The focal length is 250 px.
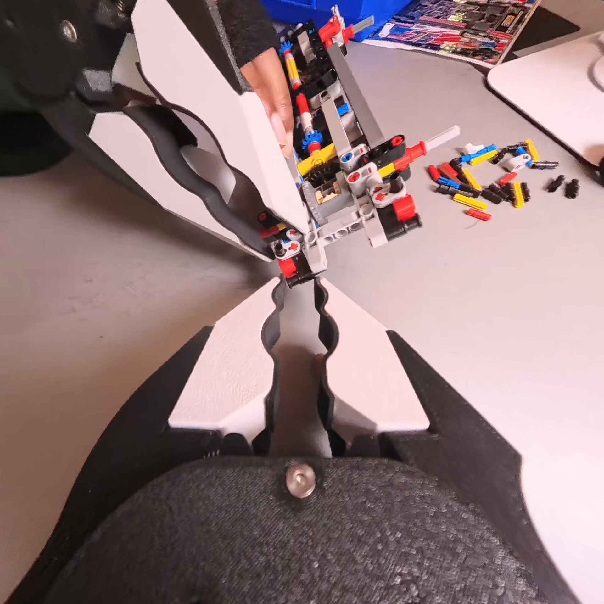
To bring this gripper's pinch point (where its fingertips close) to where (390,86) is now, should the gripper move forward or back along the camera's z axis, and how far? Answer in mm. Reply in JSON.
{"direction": "forward", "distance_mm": 111}

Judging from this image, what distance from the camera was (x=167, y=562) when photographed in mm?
40

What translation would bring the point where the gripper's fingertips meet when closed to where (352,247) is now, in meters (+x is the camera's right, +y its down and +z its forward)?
(0.038, -0.026, 0.035)

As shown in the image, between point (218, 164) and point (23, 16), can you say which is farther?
point (218, 164)

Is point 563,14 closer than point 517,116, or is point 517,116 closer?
point 517,116

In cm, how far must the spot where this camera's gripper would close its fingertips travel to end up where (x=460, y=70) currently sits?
30.2

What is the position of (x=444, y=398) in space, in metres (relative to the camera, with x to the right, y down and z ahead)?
(0.039, 0.026, 0.070)

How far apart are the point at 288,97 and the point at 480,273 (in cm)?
15.8

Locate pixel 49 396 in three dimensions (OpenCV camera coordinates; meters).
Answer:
(-0.161, 0.061, 0.162)

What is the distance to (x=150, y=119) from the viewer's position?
117 millimetres

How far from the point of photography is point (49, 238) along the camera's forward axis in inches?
8.56

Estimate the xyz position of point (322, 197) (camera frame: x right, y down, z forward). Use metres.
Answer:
(0.012, -0.060, 0.144)

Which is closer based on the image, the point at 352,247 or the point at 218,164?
the point at 218,164

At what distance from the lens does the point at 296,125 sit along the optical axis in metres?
0.168

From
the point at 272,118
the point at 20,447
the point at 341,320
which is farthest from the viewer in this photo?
the point at 20,447

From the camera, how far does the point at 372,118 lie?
139 mm

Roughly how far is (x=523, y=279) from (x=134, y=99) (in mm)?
247

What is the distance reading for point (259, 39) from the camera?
0.111m

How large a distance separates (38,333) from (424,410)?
0.248 meters

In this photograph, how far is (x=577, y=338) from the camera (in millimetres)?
148

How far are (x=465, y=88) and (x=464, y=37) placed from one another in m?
0.097

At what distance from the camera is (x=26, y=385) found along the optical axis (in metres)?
0.166

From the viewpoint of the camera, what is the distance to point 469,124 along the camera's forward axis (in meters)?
0.229

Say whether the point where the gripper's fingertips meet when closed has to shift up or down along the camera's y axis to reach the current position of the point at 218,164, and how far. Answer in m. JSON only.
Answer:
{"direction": "up", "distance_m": 0.073}

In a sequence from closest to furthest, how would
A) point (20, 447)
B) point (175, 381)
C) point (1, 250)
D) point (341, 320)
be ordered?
1. point (175, 381)
2. point (341, 320)
3. point (20, 447)
4. point (1, 250)

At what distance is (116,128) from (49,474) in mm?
188

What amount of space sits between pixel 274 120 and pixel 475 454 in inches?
6.08
